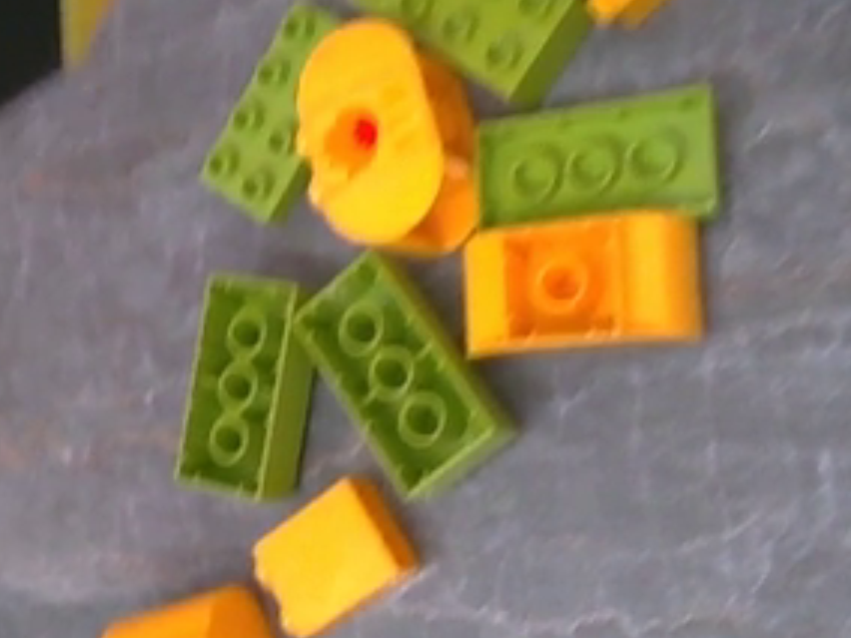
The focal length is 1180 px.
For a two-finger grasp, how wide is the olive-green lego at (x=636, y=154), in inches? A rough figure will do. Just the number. 1
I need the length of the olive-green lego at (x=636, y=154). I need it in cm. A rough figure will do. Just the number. 6
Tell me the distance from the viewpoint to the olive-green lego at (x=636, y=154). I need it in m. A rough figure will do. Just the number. 0.31
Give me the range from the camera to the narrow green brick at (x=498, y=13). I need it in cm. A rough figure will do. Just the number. 32
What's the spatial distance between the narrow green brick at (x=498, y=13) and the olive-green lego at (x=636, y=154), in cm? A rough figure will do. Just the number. 5
